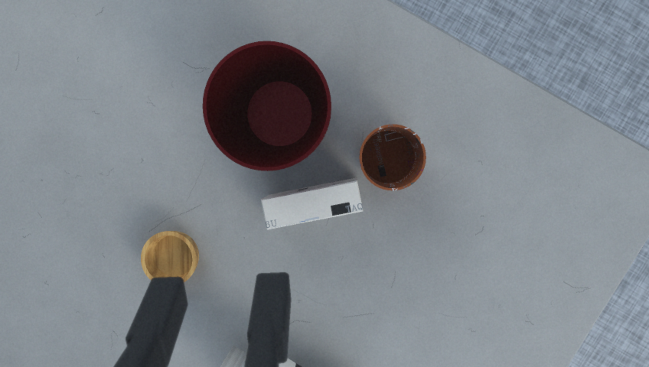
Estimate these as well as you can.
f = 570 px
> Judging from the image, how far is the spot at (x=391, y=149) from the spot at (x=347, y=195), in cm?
6.1
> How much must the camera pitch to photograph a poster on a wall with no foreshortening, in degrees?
86
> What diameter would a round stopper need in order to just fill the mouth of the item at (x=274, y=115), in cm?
7.8
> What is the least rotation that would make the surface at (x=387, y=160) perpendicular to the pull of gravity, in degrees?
0
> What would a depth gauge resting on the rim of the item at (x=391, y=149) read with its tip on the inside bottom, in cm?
4.4
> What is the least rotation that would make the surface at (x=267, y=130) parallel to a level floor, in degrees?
0
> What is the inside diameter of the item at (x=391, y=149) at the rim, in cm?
4.2
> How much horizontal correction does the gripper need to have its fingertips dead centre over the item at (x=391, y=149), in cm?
6.6
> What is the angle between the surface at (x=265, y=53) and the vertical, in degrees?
7
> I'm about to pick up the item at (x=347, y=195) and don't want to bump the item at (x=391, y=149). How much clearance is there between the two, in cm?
0.6
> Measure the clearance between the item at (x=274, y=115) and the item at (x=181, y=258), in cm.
8.1
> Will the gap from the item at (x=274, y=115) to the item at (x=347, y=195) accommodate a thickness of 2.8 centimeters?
no
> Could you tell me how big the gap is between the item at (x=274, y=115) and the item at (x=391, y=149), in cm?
2.6
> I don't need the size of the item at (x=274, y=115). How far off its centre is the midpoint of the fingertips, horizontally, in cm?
6.5
